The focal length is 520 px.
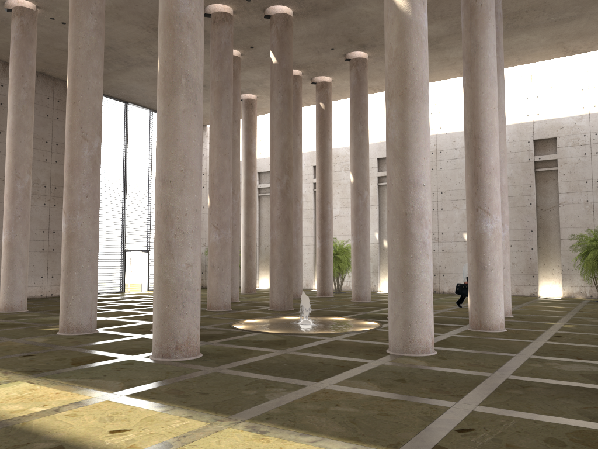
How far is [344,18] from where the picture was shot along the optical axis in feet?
62.1

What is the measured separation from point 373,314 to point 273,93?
8262 millimetres

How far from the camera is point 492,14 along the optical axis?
1260cm

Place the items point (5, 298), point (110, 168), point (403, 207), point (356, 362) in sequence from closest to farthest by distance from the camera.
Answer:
point (356, 362) < point (403, 207) < point (5, 298) < point (110, 168)

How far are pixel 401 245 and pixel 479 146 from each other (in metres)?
4.63

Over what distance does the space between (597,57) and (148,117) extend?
23.3m

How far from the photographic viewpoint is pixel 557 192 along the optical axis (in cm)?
2393

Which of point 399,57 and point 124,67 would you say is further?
point 124,67

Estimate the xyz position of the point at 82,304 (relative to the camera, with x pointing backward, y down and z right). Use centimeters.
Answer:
(-1169, 181, -488)

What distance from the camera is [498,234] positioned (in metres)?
12.2

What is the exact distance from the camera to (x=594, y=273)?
21361mm

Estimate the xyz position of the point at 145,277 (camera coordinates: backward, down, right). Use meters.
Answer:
(-29.08, 3.00, -8.64)

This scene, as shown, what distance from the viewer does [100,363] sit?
327 inches

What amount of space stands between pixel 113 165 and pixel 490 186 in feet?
70.6

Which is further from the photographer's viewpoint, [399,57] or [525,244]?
[525,244]

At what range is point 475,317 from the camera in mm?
12193

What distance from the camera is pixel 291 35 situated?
18.3 meters

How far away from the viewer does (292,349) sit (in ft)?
31.6

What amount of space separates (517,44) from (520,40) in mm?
453

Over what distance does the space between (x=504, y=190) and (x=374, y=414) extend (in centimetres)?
1170

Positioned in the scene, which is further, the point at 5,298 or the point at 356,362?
the point at 5,298

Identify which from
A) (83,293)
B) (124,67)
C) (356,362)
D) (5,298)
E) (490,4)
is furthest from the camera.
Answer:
(124,67)

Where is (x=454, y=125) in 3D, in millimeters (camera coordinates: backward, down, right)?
(-26524, -5070, 7971)
